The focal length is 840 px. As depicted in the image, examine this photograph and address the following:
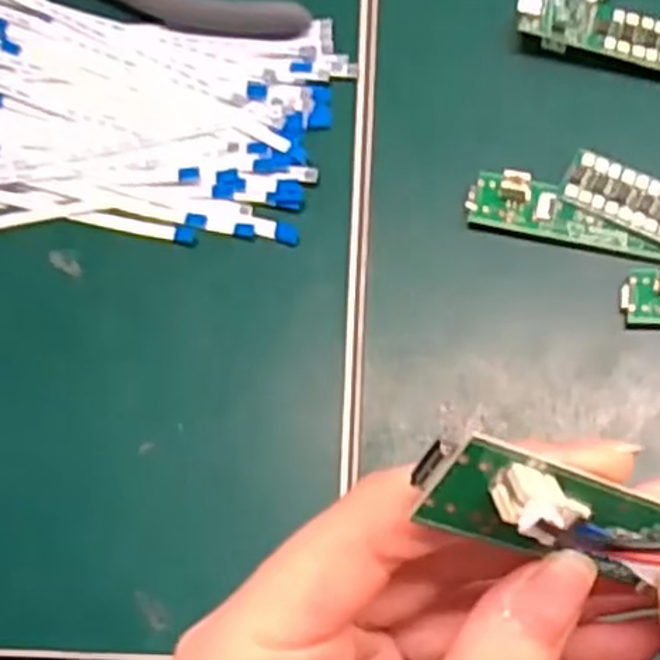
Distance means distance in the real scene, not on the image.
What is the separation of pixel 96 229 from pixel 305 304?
0.257 ft

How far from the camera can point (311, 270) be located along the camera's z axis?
0.29 meters

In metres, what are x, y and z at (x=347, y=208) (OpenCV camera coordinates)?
(0.007, -0.037, 0.292)

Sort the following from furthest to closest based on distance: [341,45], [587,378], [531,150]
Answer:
1. [341,45]
2. [531,150]
3. [587,378]

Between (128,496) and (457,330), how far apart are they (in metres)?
0.12

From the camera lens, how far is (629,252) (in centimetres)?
26.5

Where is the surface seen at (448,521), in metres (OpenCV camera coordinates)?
(0.018, 0.029, 0.122)

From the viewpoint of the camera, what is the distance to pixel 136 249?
0.30 metres

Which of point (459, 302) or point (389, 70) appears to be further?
point (389, 70)

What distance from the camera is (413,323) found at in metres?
0.27

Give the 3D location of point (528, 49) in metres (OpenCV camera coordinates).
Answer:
(0.067, -0.090, 0.299)

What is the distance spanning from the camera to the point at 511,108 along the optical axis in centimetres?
29.2

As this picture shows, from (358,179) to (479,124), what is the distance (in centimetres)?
4.3

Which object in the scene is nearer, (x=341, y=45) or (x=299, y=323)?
(x=299, y=323)

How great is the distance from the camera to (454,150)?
289 millimetres

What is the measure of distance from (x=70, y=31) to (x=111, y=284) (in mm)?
97

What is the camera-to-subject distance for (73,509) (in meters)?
0.28

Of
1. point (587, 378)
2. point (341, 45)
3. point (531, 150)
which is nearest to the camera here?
point (587, 378)

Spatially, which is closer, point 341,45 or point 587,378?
point 587,378

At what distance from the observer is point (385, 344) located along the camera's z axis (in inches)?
10.75

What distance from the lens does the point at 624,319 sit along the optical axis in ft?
0.85

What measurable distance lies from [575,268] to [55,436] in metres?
0.18

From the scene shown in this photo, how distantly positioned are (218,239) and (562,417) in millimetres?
128
